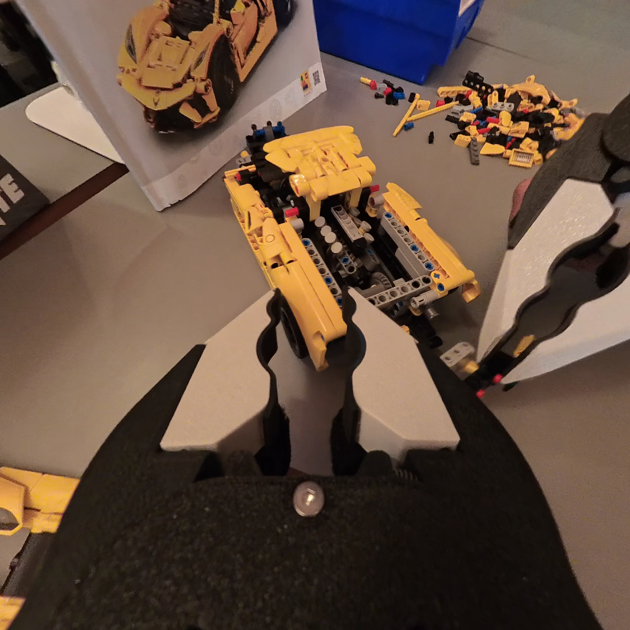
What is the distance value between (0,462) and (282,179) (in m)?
0.241

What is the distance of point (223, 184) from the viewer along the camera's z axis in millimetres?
253

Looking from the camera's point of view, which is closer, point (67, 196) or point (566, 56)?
point (67, 196)

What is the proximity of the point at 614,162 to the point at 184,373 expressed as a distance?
0.204 meters

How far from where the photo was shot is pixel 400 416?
6.9 centimetres

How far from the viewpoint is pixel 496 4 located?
1.665ft

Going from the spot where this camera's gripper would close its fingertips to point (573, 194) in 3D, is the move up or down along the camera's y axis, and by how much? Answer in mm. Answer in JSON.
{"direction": "up", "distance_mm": 44}

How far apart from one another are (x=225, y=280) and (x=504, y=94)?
409mm

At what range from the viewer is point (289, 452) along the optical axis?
162 mm

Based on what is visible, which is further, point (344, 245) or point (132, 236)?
point (132, 236)

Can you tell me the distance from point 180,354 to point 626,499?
0.299 metres

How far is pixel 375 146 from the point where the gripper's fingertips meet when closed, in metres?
0.235

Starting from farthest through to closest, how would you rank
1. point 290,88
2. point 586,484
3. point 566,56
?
point 566,56 → point 290,88 → point 586,484

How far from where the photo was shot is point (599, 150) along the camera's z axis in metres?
0.126

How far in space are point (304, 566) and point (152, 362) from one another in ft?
0.577

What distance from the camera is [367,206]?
19.2 centimetres

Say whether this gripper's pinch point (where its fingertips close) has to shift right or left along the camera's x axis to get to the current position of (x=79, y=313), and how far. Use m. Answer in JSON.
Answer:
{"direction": "left", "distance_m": 0.170}

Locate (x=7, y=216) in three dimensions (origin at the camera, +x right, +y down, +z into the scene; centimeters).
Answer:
(-23.8, -7.7, 20.4)

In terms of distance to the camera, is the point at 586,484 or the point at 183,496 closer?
the point at 183,496

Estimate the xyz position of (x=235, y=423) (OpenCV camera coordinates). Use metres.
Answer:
(-0.020, 0.028, 0.067)

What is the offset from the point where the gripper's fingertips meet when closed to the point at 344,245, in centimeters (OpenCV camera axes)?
(2.0, -3.3, 2.7)

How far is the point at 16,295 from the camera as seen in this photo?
193 millimetres

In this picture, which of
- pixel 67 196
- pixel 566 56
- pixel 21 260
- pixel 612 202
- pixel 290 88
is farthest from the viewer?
pixel 566 56

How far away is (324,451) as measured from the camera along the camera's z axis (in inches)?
6.43

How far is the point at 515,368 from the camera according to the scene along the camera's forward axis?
134 millimetres

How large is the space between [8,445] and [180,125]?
9.58 inches

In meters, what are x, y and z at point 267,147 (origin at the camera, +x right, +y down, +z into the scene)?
(-0.032, -0.112, 0.176)
